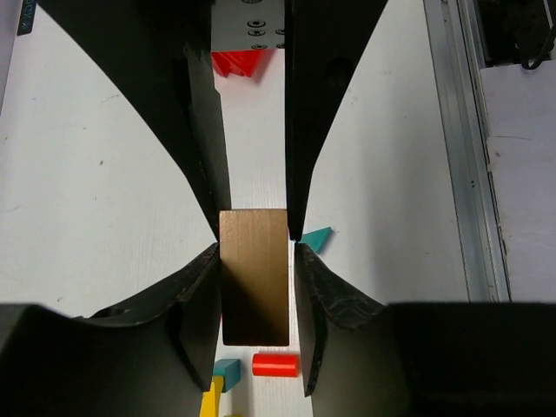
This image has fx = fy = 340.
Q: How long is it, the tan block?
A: 4.9 cm end to end.
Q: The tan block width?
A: About 2.4 cm.
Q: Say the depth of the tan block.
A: Close to 12.1 cm.
